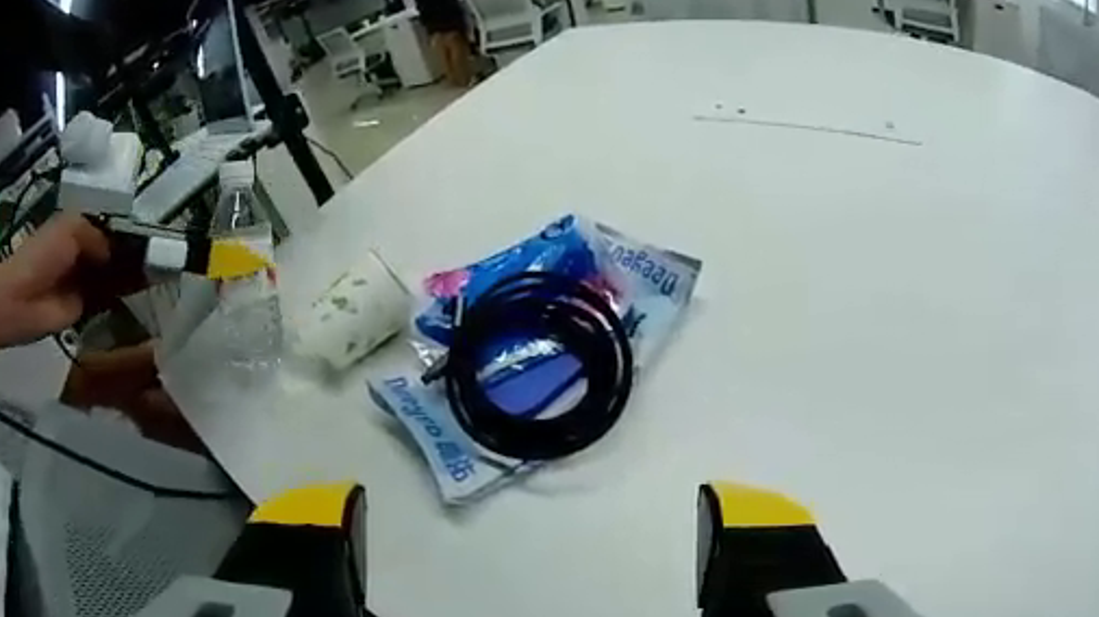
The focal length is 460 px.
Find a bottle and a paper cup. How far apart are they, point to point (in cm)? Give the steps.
Bottle: at (248, 303), depth ≈ 32.5 cm
Paper cup: at (359, 313), depth ≈ 31.5 cm
Offset across the image ≈ 10.3 cm
Depth offset = 32.5 − 31.5 = 1.0 cm
Total distance = √(offset across the image² + depth offset²) = √(10.3² + 1.0²) = 10.3 cm
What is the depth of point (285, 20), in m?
4.24
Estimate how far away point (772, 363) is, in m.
0.24
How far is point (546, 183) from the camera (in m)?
0.47
